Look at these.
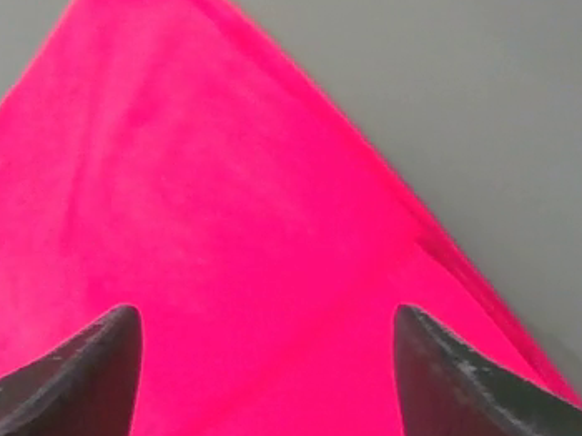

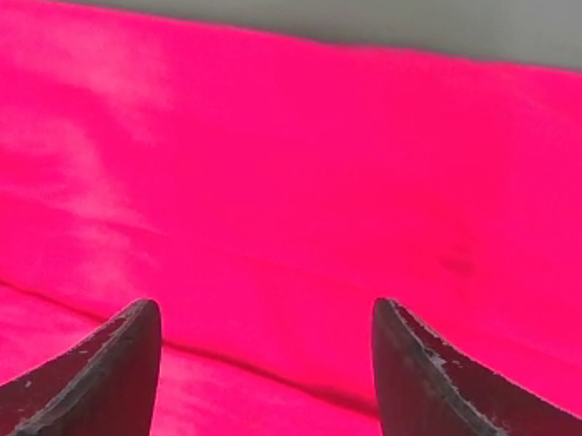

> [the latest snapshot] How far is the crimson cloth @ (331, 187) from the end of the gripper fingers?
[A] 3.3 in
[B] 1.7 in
A
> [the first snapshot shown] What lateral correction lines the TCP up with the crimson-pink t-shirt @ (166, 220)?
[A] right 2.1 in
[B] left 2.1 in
B
